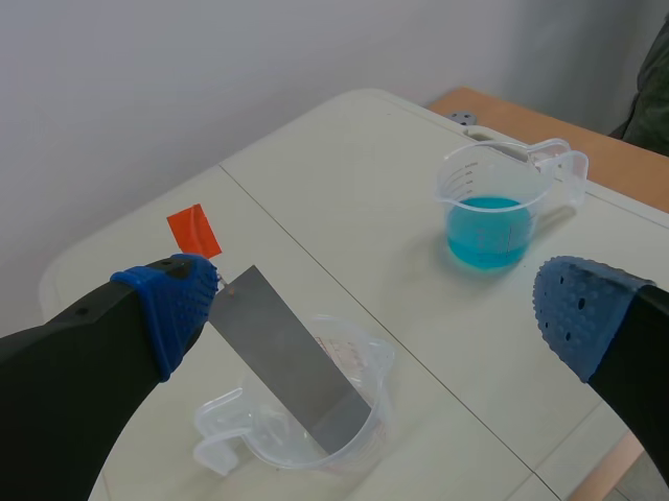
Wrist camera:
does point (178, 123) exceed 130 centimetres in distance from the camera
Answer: Nope.
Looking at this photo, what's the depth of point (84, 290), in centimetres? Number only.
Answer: 45.9
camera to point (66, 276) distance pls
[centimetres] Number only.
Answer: 48.2
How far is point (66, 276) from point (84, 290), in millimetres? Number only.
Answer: 46
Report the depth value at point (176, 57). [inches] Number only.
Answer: 24.2
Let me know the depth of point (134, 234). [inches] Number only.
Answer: 20.0
